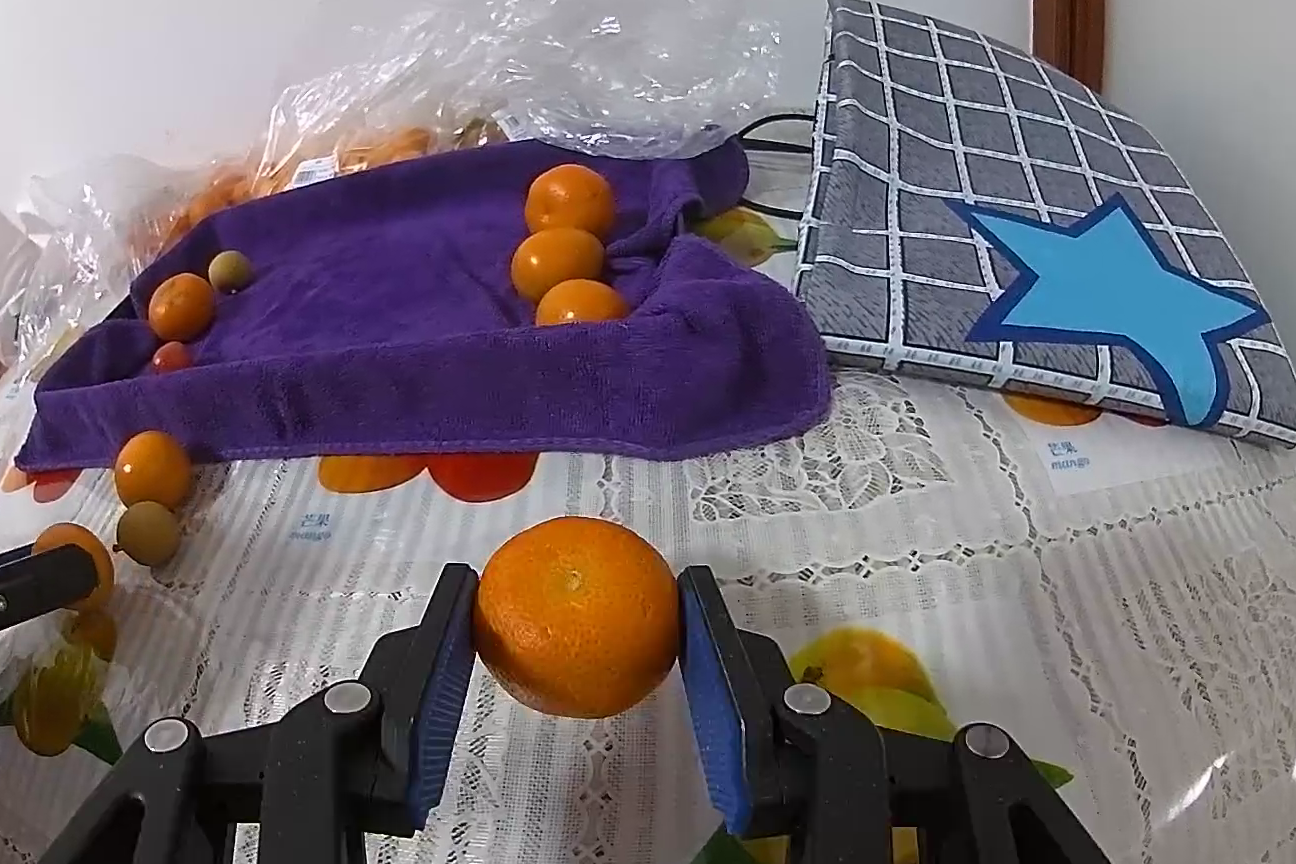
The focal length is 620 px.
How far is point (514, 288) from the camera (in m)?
0.27
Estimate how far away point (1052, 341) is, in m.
0.16
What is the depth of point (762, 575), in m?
0.15
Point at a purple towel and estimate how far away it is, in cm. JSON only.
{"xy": [378, 328], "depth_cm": 26.6}
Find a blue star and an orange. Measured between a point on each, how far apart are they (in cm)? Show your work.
Blue star: at (1095, 278), depth ~ 18.1 cm
Orange: at (573, 621), depth ~ 10.1 cm
Difference in the image plane ~ 23.3 cm
Depth difference = 18.1 - 10.1 = 8.0 cm
Total distance = sqrt(difference in the image plane**2 + depth difference**2) = sqrt(23.3**2 + 8.0**2) = 24.6 cm
